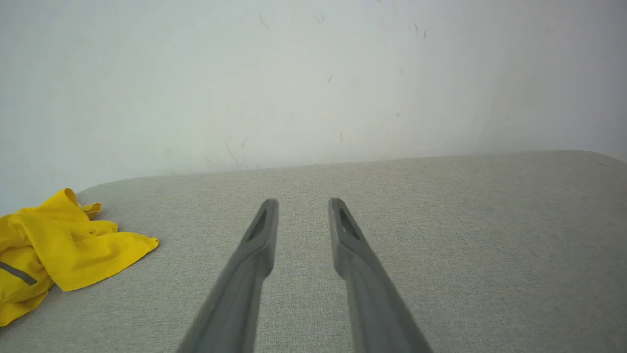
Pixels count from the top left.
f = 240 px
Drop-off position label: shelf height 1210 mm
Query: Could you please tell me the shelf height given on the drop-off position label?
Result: The label gives a shelf height of 1210 mm.
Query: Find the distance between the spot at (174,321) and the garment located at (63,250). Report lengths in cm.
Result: My estimate is 14.7 centimetres.
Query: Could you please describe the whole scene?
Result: Two grey gripper fingers reach in from the bottom of the view over a grey, fabric-like surface. A crumpled piece of yellow fabric lies at the left edge. Behind the surface is a pale wall with some scuff marks.
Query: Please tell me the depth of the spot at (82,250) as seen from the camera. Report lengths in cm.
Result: I'd say 24.9 centimetres.
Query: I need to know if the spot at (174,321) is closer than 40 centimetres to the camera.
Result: Yes.
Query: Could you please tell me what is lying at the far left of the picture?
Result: A crumpled yellow cloth item
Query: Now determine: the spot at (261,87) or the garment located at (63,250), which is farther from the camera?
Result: The spot at (261,87), by depth.
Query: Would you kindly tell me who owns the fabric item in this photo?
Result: I can't tell from the photo.
